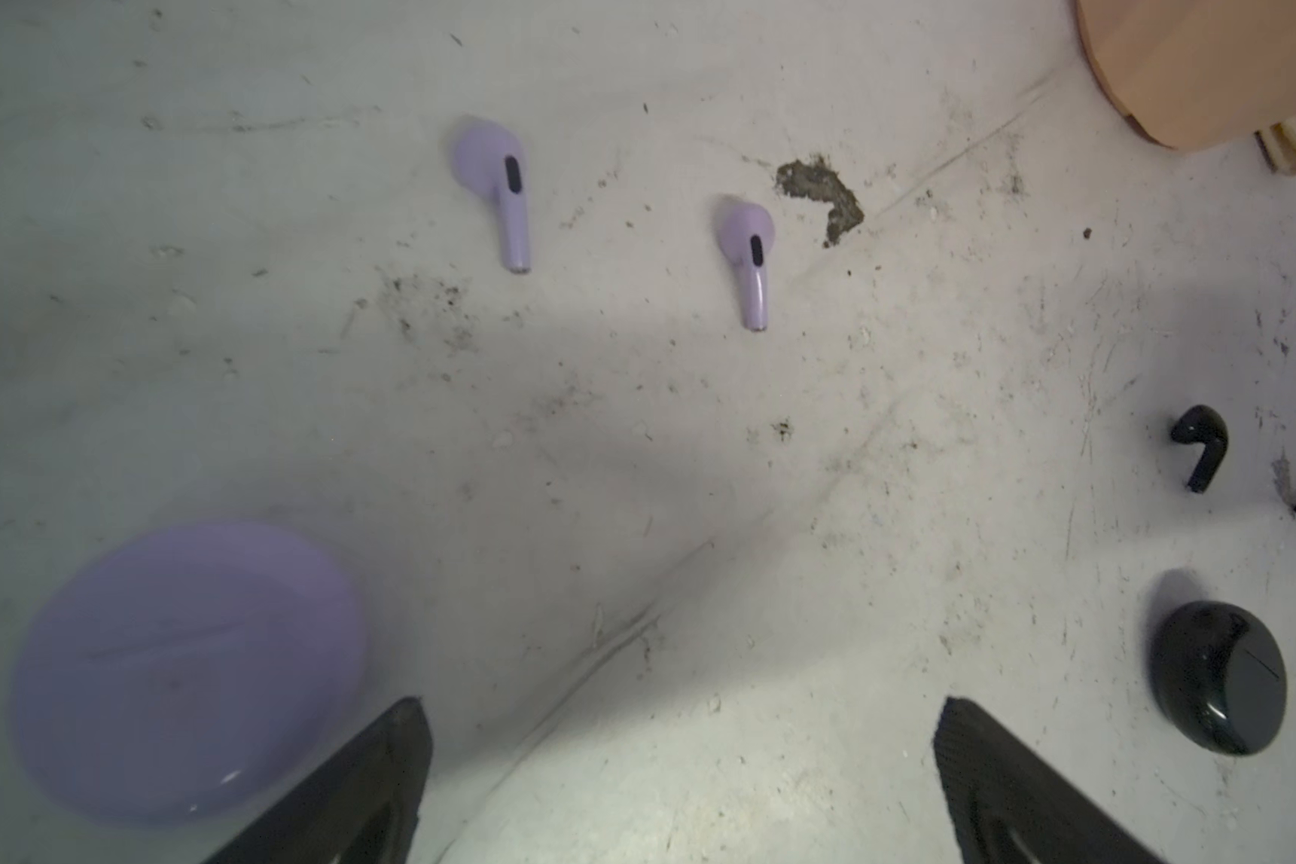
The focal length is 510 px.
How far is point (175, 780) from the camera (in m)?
0.086
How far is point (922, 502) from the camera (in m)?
0.164
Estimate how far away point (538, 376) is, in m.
0.129
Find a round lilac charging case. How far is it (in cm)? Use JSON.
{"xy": [188, 670], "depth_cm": 8.7}
